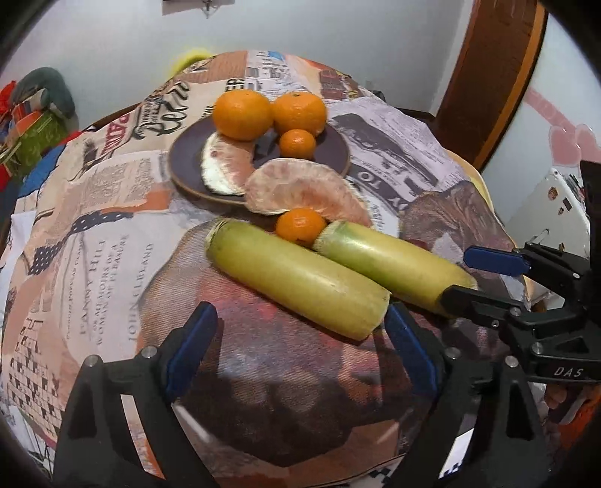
Input: Farther one, point 479,176 or the peeled pomelo segment at 304,192?
Output: Point 479,176 is more distant.
Input: When you look at this photo, can you tell me which of the two, the dark plate at 334,154 or the small mandarin at 301,225, is positioned farther away from the camera that took it?
Output: the dark plate
Input: Which is more close to camera, point 342,356 or point 179,238?
Output: Pretty sure it's point 342,356.
Input: How far does point 278,314 lie from the point of view of this shot?
Output: 133 mm.
Input: 50 mm — is point 178,403 closer than that to the camera?
Output: No.
